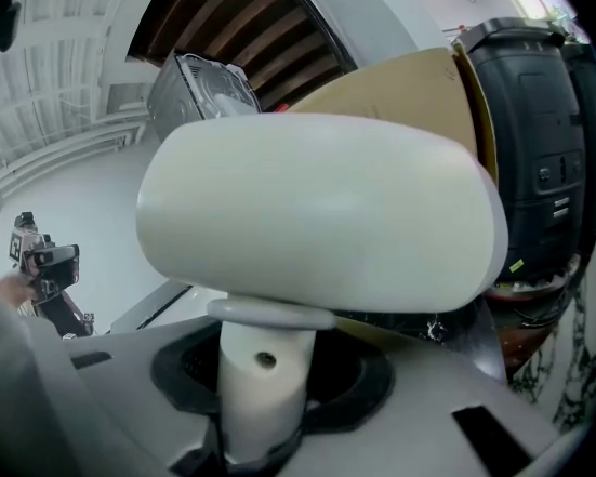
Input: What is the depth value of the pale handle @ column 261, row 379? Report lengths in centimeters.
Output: 6.3 cm
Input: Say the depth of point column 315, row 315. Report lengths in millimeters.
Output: 62 mm
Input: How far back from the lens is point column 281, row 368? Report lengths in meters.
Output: 0.065 m
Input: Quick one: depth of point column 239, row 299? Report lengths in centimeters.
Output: 6.3 cm
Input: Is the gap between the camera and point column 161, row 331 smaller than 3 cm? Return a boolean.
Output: False
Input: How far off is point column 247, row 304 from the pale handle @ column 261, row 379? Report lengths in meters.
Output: 0.041 m
